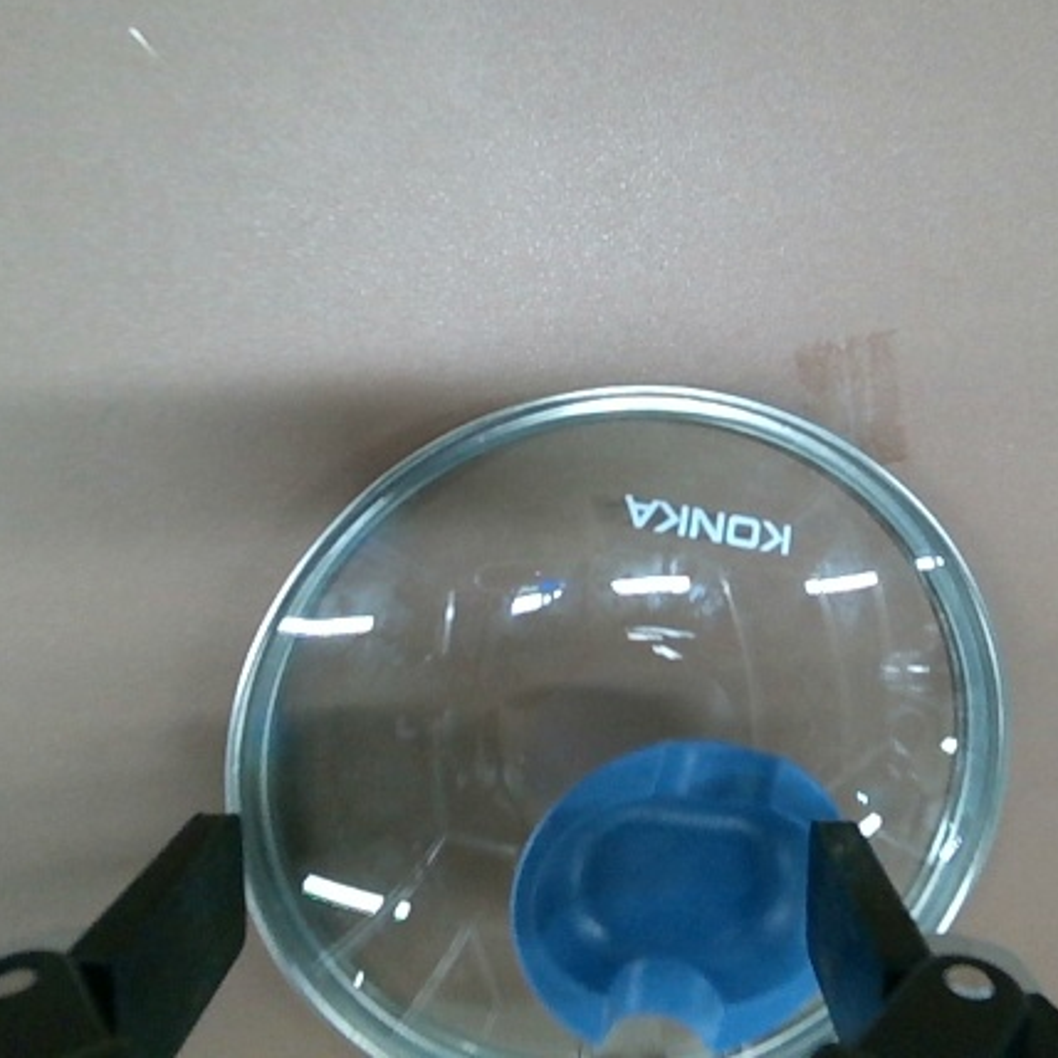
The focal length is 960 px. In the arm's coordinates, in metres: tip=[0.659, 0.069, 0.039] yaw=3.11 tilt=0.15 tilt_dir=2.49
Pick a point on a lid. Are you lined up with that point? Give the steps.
Lid: pixel (596, 577)
Spot straight below the gripper: (530, 837)
Gap right in the image: about 0.018 m
Gap up in the image: about 0.032 m
Image right, in the arm's axes = (cos(yaw), sin(yaw)) = (cos(3.11), sin(3.11)) = (-1.000, 0.032)
Image up, in the arm's axes = (-sin(yaw), cos(yaw)) = (-0.032, -1.000)
Move = gap right * image right + gap up * image up = 0.018 * (-1.000, 0.032) + 0.032 * (-0.032, -1.000) = (-0.019, -0.031) m
Target = tip + move = (0.659, 0.069) + (-0.019, -0.031) = (0.640, 0.038) m
Distance to move = sqrt((-0.019)^2 + (-0.031)^2) = 0.036 m
Lined up (within 0.02 m)? 0.036 >= 0.02, so no
